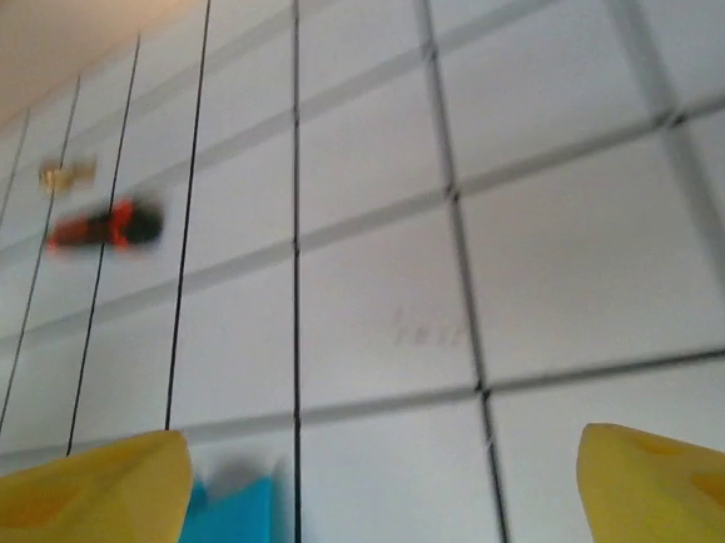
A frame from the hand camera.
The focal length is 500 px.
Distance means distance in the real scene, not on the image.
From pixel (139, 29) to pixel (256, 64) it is 208 mm.
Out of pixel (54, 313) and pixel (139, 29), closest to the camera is pixel (54, 313).
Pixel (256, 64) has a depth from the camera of 380 mm.
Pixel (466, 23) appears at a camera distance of 285 mm.
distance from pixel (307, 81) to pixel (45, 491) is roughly 315 mm
